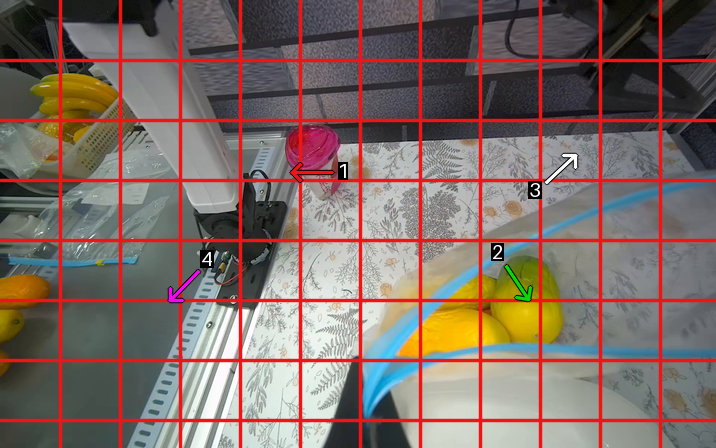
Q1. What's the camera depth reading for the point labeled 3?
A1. 0.467 m

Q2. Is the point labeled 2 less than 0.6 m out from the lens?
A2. yes

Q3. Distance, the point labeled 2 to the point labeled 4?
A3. 0.534 m

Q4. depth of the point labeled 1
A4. 0.550 m

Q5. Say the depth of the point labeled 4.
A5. 0.433 m

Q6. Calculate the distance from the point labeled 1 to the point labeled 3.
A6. 0.555 m

